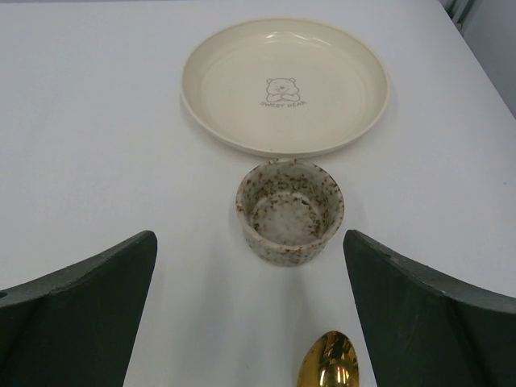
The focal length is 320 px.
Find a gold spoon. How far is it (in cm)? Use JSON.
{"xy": [326, 363], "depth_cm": 17.1}
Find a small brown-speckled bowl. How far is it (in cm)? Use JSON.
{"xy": [290, 211], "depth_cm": 24.3}
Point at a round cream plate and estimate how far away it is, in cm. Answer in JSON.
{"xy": [234, 89], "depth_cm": 32.7}
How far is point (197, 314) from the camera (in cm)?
20.9
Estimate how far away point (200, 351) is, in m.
0.197
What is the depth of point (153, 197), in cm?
25.8
